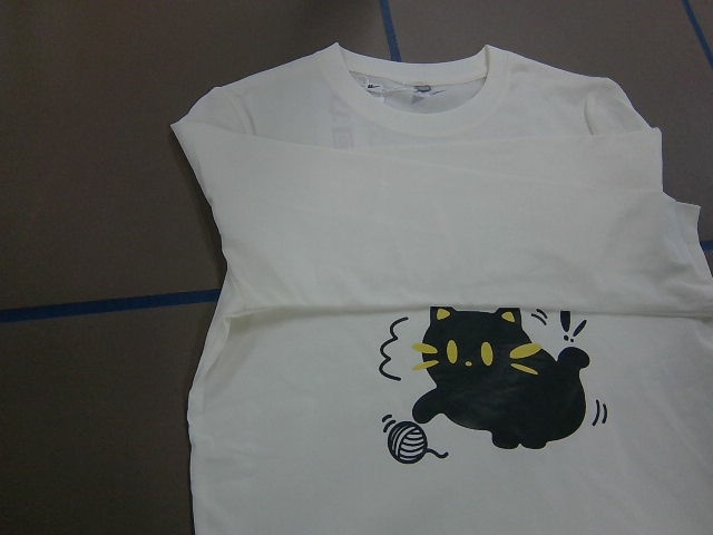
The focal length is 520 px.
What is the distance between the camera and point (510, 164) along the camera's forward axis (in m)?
0.512

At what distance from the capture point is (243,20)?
0.513m

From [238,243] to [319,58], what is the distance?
0.704 ft

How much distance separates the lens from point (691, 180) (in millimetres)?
547

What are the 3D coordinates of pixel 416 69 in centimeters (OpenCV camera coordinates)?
(6.1, -20.6, 53.2)

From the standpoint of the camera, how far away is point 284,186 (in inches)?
17.99

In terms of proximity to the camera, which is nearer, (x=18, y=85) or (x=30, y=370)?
(x=30, y=370)

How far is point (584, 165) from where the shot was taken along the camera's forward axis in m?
0.528

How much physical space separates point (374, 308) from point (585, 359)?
0.622ft

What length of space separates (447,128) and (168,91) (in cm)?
26.4

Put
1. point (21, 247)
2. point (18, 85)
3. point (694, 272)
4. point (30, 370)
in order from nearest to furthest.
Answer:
1. point (30, 370)
2. point (21, 247)
3. point (18, 85)
4. point (694, 272)

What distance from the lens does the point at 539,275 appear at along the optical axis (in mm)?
466

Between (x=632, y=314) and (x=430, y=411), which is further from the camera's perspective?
(x=632, y=314)

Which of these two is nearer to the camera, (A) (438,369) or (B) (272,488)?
(B) (272,488)

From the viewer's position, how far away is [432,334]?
0.431 meters

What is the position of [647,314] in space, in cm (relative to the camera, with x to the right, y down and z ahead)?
(26.8, 4.1, 47.7)

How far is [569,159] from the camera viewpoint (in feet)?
1.728

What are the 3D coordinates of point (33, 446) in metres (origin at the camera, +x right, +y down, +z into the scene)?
(-0.221, 0.120, 0.353)

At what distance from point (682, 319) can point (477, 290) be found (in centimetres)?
20.4

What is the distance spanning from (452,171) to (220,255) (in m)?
0.231

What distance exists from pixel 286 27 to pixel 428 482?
442mm

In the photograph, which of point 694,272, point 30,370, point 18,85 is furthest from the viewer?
point 694,272

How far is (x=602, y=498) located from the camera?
0.410 m
